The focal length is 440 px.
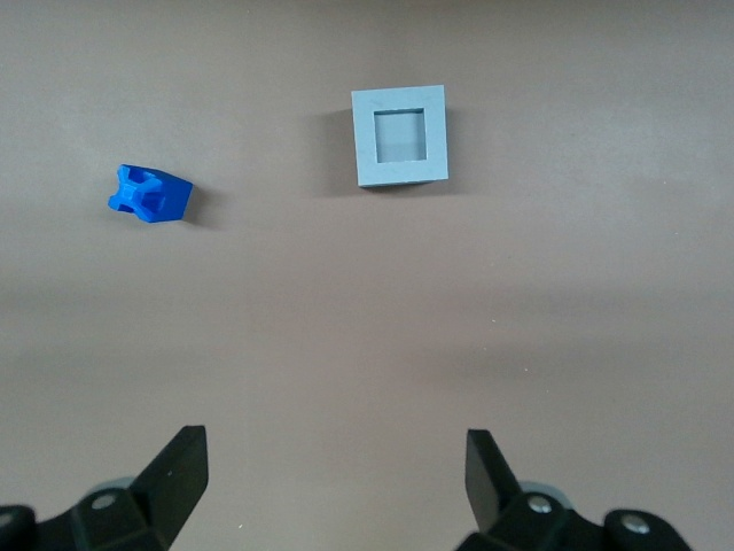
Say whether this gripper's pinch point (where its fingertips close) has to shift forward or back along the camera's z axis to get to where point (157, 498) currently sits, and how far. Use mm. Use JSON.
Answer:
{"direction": "back", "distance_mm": 48}

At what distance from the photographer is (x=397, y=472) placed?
0.579 meters

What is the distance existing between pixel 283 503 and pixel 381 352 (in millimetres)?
242

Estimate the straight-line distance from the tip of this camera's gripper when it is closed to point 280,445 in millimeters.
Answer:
455

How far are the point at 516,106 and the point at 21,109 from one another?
1.827 ft

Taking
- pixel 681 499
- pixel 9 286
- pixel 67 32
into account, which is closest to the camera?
pixel 67 32

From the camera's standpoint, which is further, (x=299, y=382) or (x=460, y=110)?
(x=299, y=382)

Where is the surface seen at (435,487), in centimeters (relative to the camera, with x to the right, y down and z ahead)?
(8.4, 28.1, 58.5)

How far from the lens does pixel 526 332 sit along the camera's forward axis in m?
0.555

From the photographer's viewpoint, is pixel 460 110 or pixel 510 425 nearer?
pixel 460 110

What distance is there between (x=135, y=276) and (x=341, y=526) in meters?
0.417

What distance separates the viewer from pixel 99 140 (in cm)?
49.5

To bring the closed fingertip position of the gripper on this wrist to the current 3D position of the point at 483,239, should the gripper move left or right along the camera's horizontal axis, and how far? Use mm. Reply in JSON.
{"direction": "right", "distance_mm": 144}

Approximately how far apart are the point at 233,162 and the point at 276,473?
1.293 feet

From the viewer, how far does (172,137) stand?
0.498m

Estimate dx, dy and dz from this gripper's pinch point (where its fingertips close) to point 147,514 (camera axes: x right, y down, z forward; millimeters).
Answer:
(-44, 4, -50)

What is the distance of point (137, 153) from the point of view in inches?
19.64

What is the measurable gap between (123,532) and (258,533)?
1.927 ft

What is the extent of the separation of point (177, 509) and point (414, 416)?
1.558 feet

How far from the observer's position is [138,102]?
1.608ft

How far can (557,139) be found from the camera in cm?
51.8

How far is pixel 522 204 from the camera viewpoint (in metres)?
0.529

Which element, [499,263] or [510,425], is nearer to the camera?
[499,263]

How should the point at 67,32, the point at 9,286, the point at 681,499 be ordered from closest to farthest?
the point at 67,32 < the point at 9,286 < the point at 681,499

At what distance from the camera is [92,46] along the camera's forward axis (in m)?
0.478

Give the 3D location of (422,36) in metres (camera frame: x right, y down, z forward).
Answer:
(0.057, -0.269, 0.492)

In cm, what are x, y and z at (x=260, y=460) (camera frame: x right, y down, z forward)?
(-14.4, 23.8, 56.8)
